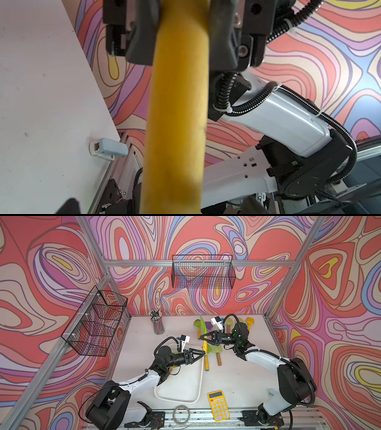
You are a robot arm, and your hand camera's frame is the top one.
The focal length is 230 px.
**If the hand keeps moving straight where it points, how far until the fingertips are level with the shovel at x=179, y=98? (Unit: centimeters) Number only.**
1.1

